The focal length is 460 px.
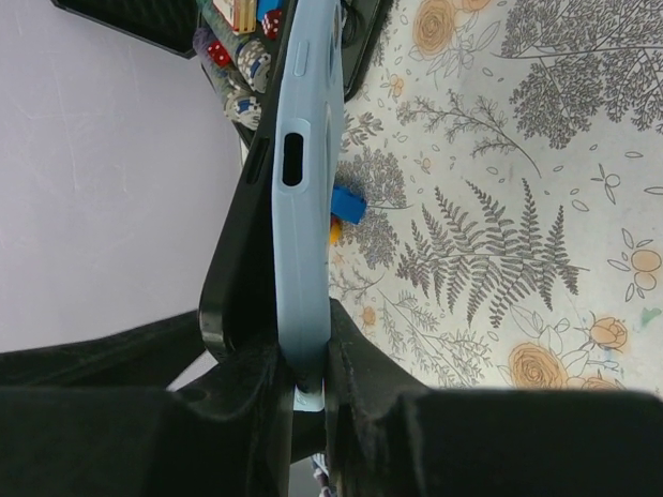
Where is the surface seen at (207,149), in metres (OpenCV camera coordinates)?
(-0.197, -0.157, 0.725)

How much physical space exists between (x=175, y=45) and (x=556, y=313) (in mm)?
539

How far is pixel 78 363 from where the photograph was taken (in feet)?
0.457

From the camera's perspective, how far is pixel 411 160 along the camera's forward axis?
1.161ft

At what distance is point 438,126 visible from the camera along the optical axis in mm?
326

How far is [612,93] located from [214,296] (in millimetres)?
218

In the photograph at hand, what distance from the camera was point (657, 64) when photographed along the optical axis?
210 mm

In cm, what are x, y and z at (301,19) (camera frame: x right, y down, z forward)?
(-1.0, -7.7, 15.6)

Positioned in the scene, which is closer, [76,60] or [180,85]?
[76,60]

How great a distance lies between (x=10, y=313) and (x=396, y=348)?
54.9 cm

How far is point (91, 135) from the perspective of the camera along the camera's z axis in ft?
2.087

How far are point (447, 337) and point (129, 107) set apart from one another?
55.5 cm

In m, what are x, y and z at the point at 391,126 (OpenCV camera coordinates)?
(0.047, -0.096, 0.367)

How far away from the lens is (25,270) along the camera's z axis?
0.623 metres

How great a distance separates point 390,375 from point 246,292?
1.81 inches

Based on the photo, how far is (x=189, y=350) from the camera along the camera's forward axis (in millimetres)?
158

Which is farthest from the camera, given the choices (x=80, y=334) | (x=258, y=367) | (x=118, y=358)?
(x=80, y=334)

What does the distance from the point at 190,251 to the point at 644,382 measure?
63.9cm

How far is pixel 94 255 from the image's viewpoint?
2.189ft

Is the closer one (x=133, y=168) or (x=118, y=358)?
(x=118, y=358)

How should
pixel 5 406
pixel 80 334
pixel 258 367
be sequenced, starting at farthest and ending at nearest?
pixel 80 334 → pixel 258 367 → pixel 5 406

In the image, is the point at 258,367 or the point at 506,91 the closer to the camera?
the point at 258,367

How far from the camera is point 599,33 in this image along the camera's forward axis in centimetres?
22.8
